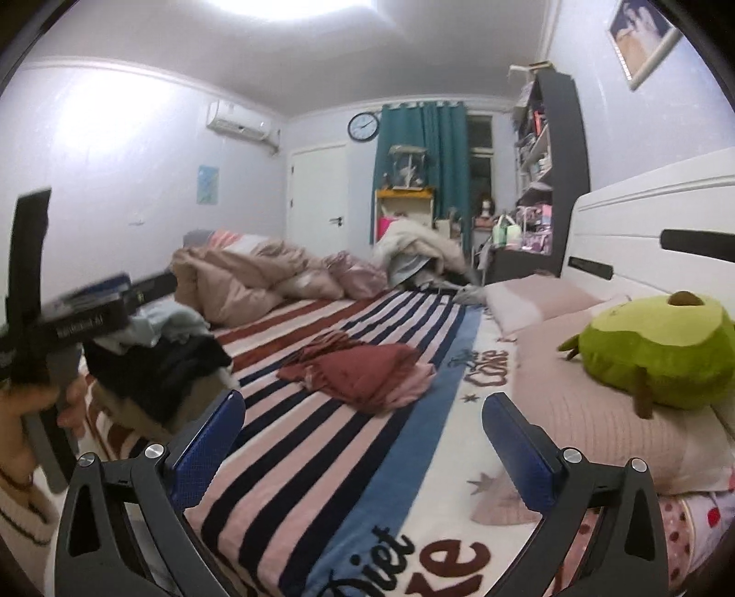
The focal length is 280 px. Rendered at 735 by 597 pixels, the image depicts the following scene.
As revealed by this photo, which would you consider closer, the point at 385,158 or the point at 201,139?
the point at 201,139

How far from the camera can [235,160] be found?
2634 mm

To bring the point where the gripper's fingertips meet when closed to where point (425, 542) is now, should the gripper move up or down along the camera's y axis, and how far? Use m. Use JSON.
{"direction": "down", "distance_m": 0.222}

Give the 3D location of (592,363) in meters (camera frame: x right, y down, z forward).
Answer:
(0.422, 0.094, 0.382)

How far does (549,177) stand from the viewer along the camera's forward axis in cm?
131.9

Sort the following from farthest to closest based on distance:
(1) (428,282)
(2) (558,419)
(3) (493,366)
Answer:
1. (1) (428,282)
2. (3) (493,366)
3. (2) (558,419)

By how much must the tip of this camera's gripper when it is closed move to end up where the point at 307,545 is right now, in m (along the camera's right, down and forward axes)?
(-0.060, 0.220, 0.098)

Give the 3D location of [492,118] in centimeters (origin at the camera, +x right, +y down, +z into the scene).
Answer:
(152.1, -224.1, 244.6)

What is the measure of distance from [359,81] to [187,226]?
93.59 inches

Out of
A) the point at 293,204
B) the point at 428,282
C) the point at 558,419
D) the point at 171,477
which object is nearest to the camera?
the point at 171,477

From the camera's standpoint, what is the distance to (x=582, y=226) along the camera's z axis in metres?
1.018

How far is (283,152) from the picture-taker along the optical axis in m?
3.350

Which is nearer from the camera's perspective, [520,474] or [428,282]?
[520,474]

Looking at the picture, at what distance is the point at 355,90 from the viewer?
8.386ft

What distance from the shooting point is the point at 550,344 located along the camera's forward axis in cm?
57.1

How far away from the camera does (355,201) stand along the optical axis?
325.9 cm

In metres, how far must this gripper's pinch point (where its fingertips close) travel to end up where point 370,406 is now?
0.379

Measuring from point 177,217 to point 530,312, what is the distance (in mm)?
2771

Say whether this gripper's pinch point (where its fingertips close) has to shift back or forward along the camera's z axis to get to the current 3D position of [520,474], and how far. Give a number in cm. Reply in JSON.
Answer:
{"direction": "back", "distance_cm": 5.2}

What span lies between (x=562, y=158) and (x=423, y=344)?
1398 millimetres

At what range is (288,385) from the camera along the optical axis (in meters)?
0.577

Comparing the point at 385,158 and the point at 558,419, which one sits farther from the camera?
the point at 385,158

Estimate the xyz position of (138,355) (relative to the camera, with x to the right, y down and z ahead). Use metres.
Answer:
(-0.328, 0.064, 0.315)

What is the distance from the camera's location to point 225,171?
8.369 feet

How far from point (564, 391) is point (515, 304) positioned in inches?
26.14

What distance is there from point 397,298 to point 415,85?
2683 mm

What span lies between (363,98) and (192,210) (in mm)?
2391
